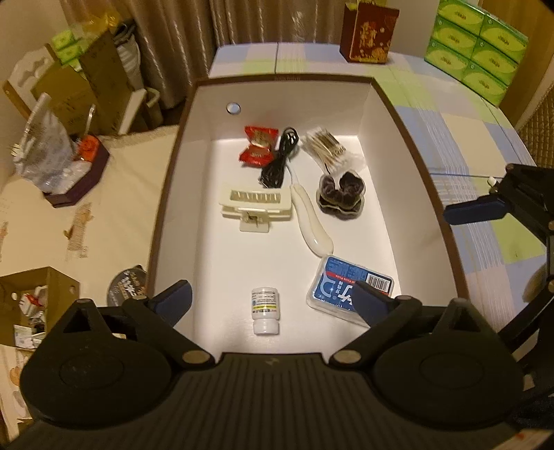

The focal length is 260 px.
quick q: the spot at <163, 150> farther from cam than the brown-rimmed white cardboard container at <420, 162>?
Yes
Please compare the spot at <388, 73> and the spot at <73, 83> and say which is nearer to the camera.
The spot at <388, 73> is nearer.
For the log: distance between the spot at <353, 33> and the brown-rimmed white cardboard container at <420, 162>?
Around 452mm.
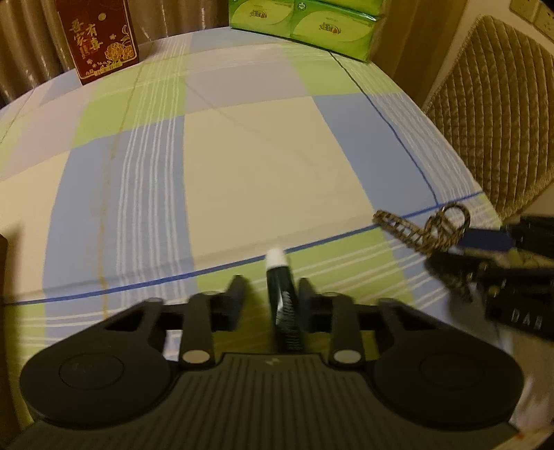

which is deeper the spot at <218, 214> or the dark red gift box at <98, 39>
The dark red gift box at <98, 39>, I'd say.
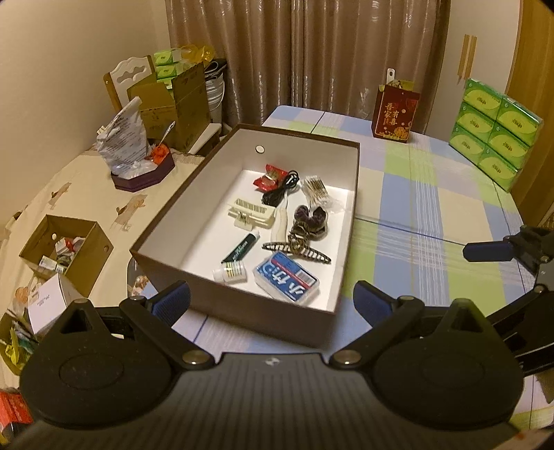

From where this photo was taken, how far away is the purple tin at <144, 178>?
Close to 1014mm.
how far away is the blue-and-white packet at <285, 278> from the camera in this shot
About 370mm from the camera.
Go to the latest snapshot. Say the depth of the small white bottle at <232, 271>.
388mm or so.
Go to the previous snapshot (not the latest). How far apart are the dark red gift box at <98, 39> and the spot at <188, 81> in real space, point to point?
approx 191mm
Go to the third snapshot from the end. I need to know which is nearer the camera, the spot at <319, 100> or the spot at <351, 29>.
The spot at <319, 100>, I think.
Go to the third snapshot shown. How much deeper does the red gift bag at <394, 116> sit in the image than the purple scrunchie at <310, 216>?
About 157mm further away.
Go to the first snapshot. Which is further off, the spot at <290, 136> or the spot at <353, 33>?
The spot at <353, 33> is the farther one.
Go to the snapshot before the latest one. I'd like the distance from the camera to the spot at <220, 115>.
259mm.
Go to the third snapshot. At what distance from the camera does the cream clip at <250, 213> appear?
Approximately 467mm.
